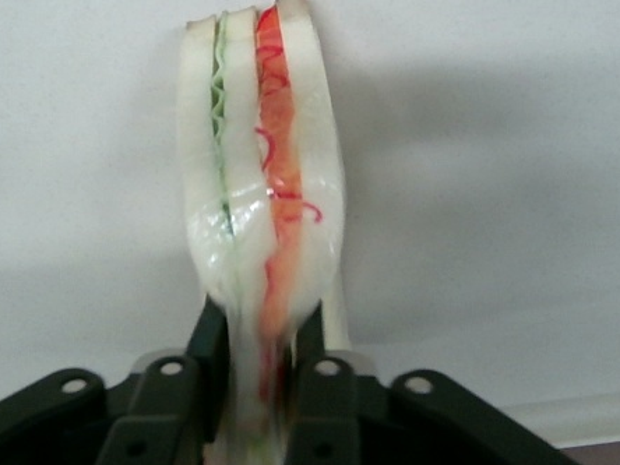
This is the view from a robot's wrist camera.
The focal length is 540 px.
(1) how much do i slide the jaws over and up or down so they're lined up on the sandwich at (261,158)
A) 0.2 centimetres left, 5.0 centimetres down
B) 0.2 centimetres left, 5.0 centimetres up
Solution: B)
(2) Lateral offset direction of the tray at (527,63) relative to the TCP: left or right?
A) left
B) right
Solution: B)
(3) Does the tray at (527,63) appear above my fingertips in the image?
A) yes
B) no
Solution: A)
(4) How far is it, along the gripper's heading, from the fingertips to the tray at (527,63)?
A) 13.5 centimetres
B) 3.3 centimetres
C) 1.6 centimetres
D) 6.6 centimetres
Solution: D)
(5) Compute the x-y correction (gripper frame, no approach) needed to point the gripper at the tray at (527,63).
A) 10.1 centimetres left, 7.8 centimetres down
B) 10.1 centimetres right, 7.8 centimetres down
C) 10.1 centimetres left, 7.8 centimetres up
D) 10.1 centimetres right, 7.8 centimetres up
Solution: D)
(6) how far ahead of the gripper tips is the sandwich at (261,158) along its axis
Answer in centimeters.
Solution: 1.0 centimetres
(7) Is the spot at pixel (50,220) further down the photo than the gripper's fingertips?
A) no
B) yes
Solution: A)
